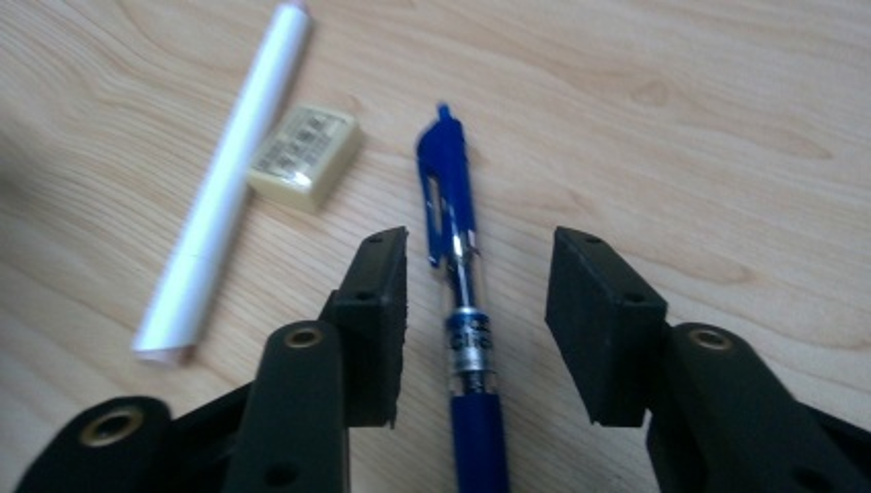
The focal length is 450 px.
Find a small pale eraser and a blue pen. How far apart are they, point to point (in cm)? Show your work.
Small pale eraser: at (305, 157), depth: about 13.3 cm
Blue pen: at (461, 298), depth: about 11.4 cm
Offset across the image: about 6.1 cm
Depth offset = 13.3 - 11.4 = 1.9 cm
Total distance = sqrt(offset across the image^2 + depth offset^2) = sqrt(6.1^2 + 1.9^2) = 6.4 cm
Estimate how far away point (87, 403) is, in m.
0.111
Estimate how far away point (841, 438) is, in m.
0.058
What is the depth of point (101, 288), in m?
0.127
